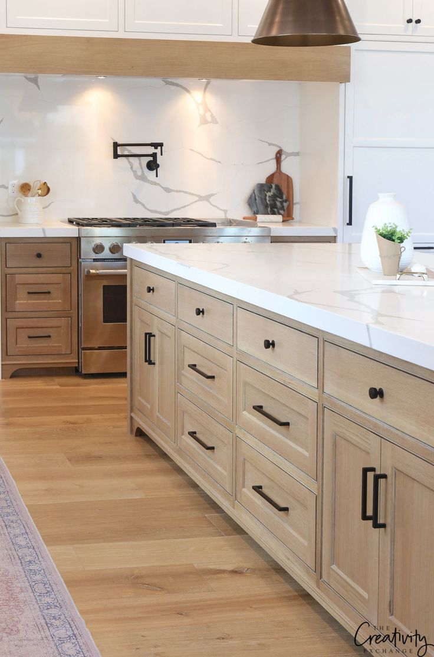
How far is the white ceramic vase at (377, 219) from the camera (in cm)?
270.5
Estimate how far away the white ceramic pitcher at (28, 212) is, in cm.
523.8
